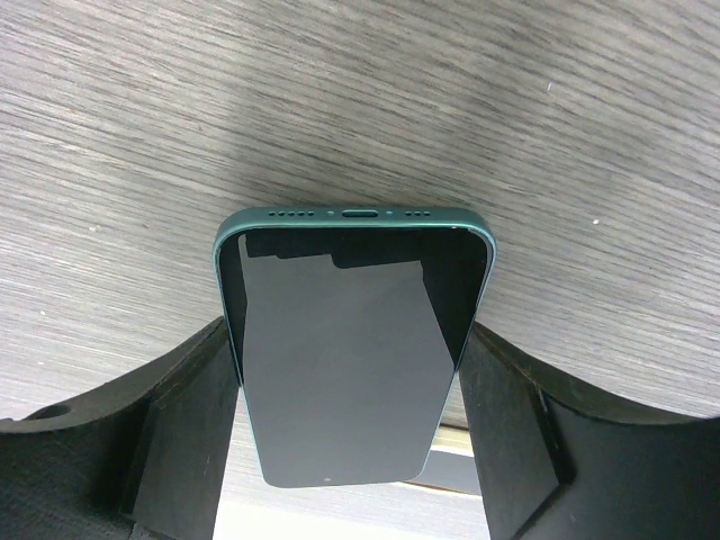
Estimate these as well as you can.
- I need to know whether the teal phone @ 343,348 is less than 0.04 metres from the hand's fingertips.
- Yes.
